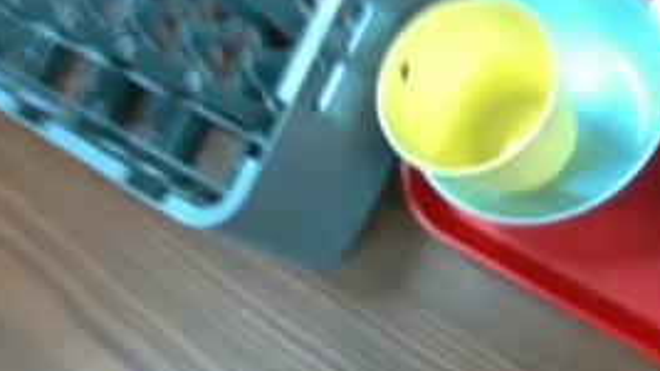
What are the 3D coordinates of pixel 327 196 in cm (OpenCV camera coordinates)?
(-0.1, 0.6, 40.5)

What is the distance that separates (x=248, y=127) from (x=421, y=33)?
157mm

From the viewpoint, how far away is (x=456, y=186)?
0.364 meters

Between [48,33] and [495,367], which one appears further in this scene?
[48,33]

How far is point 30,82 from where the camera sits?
565 millimetres

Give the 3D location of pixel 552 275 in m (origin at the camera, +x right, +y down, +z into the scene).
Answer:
(0.106, 0.043, 0.379)

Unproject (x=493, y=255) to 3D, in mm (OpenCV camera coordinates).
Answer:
(79, 35, 387)

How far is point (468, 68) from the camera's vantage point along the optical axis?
36.0 cm

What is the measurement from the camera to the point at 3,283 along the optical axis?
1.847 ft

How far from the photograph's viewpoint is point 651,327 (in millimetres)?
356

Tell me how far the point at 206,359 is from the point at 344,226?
12.2 cm

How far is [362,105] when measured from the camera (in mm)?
397

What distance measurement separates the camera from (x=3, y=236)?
0.573 m

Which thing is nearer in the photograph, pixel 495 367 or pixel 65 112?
pixel 495 367

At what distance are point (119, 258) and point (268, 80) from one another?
0.506ft

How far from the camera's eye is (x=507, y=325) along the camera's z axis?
390 mm

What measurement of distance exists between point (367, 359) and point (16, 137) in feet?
1.063

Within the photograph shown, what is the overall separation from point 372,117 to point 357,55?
38 millimetres

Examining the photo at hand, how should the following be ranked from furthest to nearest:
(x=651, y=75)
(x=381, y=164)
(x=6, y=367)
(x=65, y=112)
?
(x=6, y=367) → (x=65, y=112) → (x=381, y=164) → (x=651, y=75)

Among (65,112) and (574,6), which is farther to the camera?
(65,112)

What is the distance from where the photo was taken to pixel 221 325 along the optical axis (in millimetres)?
468

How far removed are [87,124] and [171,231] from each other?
0.267ft

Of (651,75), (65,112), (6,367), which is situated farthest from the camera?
(6,367)
